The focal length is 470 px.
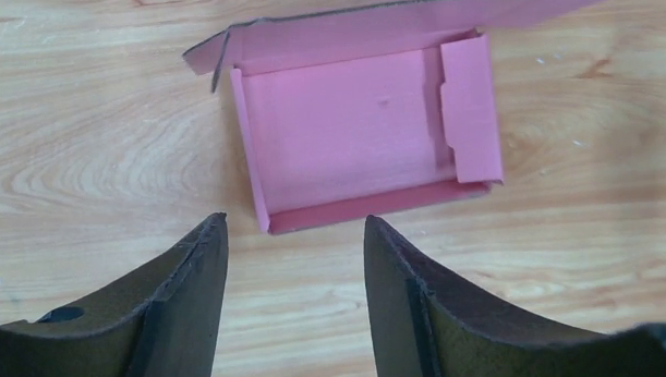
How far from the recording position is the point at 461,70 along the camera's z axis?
0.813 feet

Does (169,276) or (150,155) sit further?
(150,155)

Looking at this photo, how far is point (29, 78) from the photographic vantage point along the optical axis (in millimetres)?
222

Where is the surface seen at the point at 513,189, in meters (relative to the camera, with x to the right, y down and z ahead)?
(0.105, 0.000, 0.284)

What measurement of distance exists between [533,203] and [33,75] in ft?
0.93

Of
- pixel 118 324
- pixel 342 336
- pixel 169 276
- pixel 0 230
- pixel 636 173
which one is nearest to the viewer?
pixel 118 324

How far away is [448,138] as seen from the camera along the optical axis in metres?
0.26

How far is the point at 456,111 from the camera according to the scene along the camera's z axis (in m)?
0.25

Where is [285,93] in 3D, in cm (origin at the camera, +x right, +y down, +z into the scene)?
(-2.6, -5.1, 24.9)

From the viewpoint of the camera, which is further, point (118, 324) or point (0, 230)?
point (0, 230)

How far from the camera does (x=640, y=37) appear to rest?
0.29m

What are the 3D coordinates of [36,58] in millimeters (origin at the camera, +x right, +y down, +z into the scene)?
(-149, -65, 222)

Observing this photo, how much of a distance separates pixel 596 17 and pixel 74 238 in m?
0.32

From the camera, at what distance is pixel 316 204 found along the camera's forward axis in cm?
26.1

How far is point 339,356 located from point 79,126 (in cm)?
19.1

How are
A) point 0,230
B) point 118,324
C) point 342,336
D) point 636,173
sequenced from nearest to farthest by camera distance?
point 118,324 < point 0,230 < point 342,336 < point 636,173

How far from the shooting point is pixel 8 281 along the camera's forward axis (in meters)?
0.23

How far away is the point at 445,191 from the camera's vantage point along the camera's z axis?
0.863 feet

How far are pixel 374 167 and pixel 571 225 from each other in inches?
5.08

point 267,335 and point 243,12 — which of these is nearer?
point 243,12

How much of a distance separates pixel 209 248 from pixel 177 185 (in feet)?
0.46

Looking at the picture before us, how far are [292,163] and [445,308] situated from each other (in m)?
0.18

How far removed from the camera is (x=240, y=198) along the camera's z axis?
25.2 centimetres
